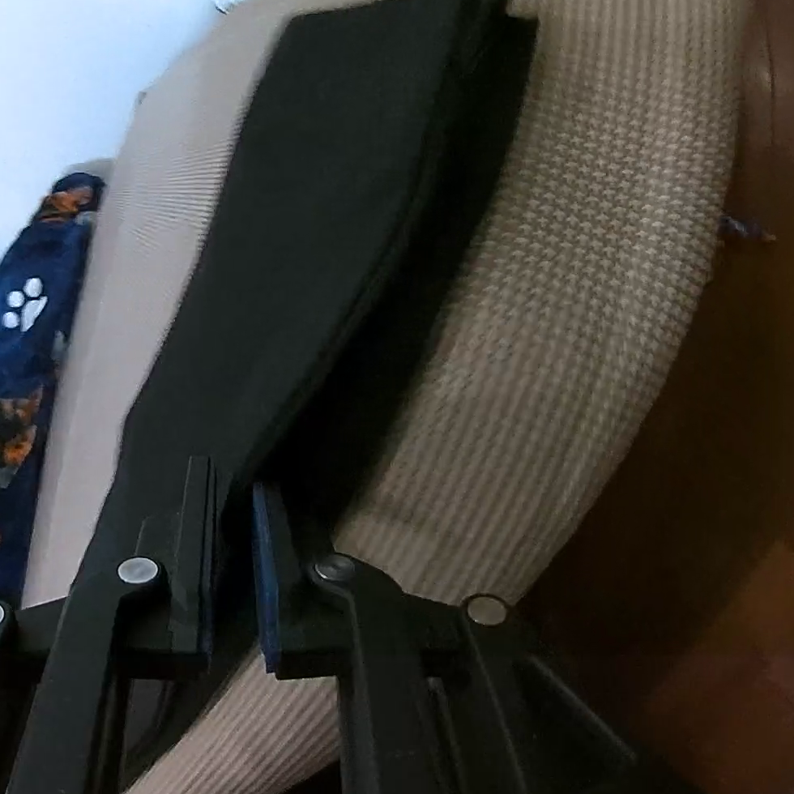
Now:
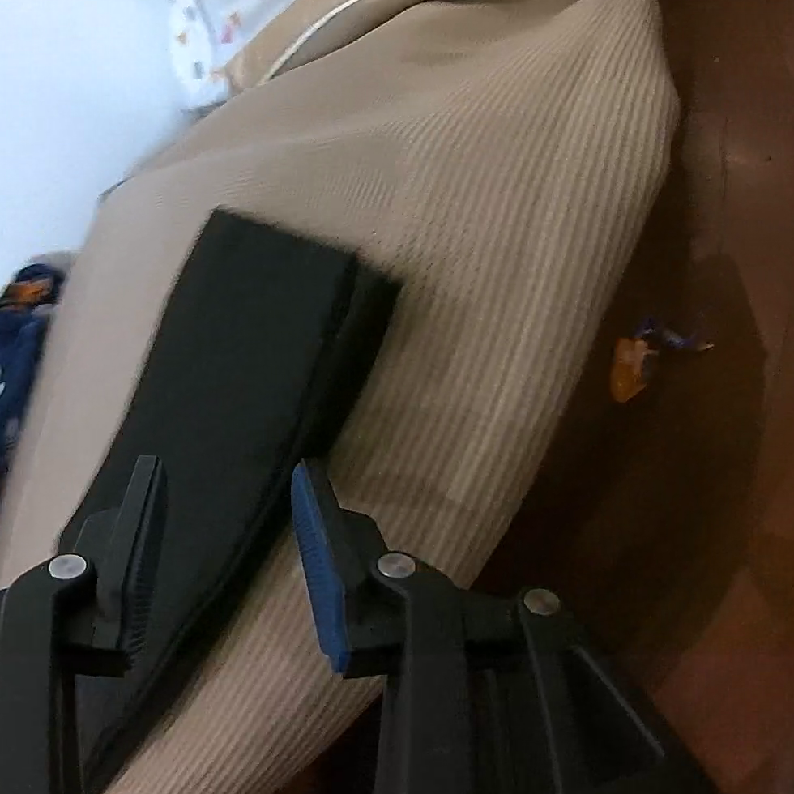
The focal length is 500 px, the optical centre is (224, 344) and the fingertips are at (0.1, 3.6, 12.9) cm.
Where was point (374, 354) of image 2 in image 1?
[514, 116]
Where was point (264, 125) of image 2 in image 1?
out of view
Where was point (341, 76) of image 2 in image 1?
out of view
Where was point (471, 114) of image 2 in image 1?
out of view
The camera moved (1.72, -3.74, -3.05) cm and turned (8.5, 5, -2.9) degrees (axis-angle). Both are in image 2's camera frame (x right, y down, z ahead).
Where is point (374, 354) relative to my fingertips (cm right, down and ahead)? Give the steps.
Match in image 1: (514, 116)
Lens distortion: too large to triangulate
Depth ≈ 14.5 cm
Right of the camera ≈ 4.5 cm
Down from the camera ≈ 0.3 cm
Offset = (right, down, depth) - fingertips = (4.5, 0.3, 14.5) - (0.1, 3.6, 12.9) = (4.4, -3.3, 1.6) cm
Would the fingertips close on that exact spot? no
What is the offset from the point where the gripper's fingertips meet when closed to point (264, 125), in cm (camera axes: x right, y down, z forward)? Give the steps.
Match in image 1: out of view, so can't triangulate
Depth ≈ 31.3 cm
Right of the camera ≈ 2.7 cm
Down from the camera ≈ -14.7 cm
Offset = (right, down, depth) - fingertips = (2.7, -14.7, 31.3) - (0.1, 3.6, 12.9) = (2.6, -18.3, 18.4) cm
Would the fingertips close on that exact spot? no
